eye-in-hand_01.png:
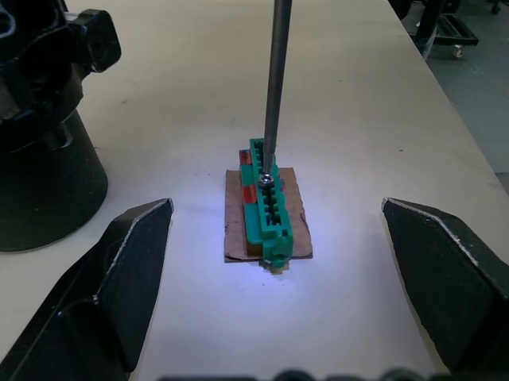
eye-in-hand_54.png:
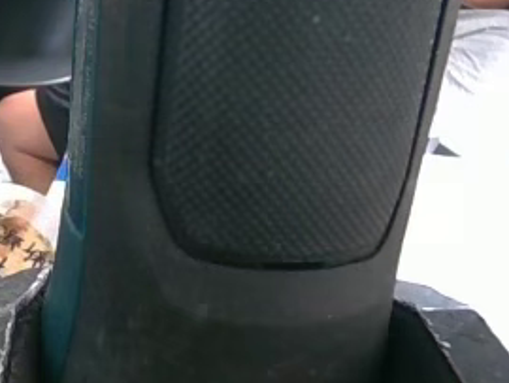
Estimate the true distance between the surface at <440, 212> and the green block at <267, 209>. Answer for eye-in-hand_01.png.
Estimated: 45 mm.
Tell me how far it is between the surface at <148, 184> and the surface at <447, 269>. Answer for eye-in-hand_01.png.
About 97 mm.
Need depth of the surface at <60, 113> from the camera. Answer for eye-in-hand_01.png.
Roughly 79 mm from the viewpoint.
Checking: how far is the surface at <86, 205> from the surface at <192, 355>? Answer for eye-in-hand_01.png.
Around 58 mm, point to point.
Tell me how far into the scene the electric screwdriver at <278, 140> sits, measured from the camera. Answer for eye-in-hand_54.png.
About 64 mm.
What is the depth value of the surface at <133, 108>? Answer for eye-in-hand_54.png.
Roughly 64 mm.
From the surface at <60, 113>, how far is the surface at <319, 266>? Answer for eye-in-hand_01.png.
They're about 82 mm apart.
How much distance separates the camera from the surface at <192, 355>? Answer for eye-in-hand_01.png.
Maybe 77 mm.
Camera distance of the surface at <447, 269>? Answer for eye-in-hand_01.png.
Roughly 68 mm.
